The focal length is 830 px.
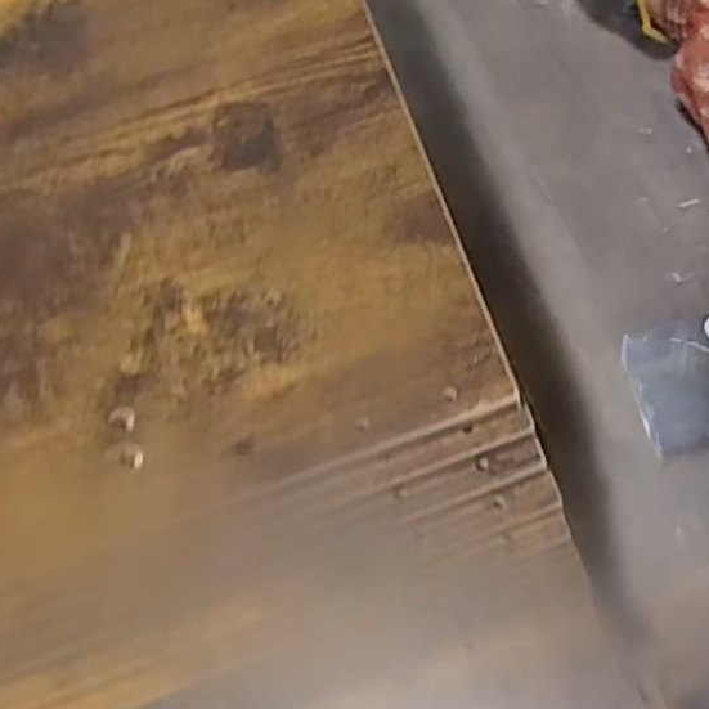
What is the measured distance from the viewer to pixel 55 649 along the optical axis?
313 mm

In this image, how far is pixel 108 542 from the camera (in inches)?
11.80

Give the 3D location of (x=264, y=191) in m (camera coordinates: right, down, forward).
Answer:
(-0.031, -0.062, 0.343)

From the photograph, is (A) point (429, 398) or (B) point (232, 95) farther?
(B) point (232, 95)

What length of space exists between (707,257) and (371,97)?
237 millimetres

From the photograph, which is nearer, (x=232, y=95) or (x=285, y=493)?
(x=285, y=493)

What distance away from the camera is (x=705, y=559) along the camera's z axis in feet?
1.321

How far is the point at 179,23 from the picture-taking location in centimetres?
38.7

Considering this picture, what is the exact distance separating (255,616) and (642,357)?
0.805 feet

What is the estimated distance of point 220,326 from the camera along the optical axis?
32.3 cm

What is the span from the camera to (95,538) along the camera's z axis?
299 millimetres

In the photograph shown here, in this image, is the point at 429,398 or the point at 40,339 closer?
the point at 429,398

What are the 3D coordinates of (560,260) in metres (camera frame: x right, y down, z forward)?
(0.124, -0.056, 0.489)

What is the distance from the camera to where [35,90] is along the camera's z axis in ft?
1.272

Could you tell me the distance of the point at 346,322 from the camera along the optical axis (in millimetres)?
313

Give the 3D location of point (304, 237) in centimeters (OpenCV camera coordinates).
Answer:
(-1.6, -4.3, 33.1)

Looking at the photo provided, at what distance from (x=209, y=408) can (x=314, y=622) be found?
90 millimetres

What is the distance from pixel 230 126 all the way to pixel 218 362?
10.2 centimetres

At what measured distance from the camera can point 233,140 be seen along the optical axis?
358 mm

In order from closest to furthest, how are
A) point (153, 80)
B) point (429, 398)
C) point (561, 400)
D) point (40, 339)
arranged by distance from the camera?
point (429, 398) → point (40, 339) → point (153, 80) → point (561, 400)

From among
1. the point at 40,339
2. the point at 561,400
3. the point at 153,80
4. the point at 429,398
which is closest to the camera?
the point at 429,398

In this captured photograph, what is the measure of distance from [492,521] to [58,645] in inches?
6.24

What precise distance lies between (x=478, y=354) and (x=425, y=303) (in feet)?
0.091
